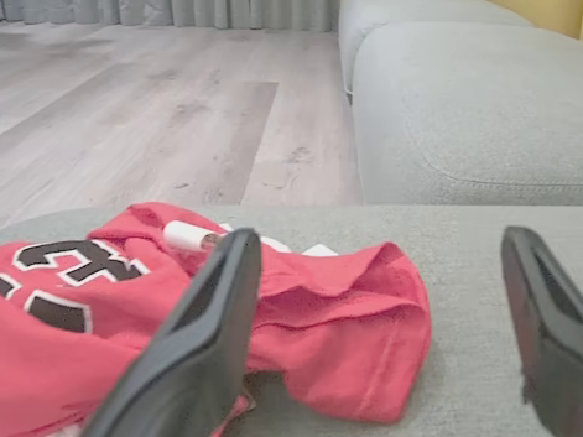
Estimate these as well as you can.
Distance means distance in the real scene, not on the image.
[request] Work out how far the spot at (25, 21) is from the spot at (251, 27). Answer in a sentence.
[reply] The direct distance between the spot at (25, 21) and the spot at (251, 27) works out to 1.309 meters.
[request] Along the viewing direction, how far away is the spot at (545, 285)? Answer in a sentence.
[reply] Seen from the camera, the spot at (545, 285) lies at a depth of 0.087 meters.
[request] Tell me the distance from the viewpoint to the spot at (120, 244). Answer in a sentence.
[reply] The spot at (120, 244) lies at roughly 0.323 meters from the camera.
